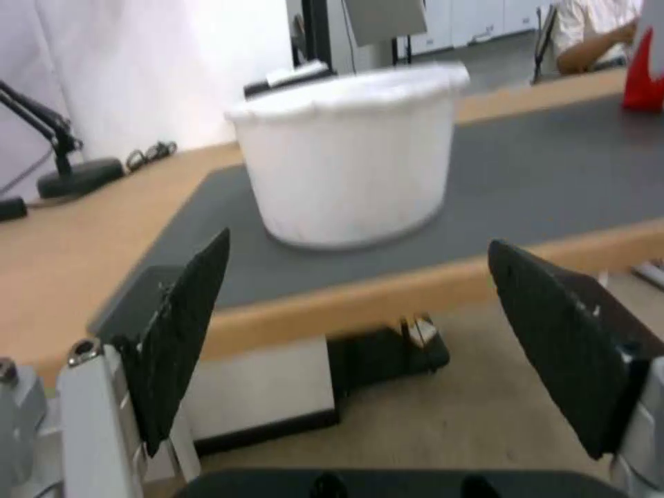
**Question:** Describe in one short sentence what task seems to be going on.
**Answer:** The robot seems to be doing a tabletop manipulation task, perhaps involving the white container in front of its open gripper.

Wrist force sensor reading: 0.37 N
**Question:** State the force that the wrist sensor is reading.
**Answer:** 0.37 N

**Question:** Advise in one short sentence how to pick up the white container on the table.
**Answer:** Grip it gently by its rim and keep it level in case there is something inside.

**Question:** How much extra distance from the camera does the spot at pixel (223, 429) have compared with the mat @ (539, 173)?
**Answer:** Just about 76.1 cm.

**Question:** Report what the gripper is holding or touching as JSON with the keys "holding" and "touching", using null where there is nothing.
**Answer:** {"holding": null, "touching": null}

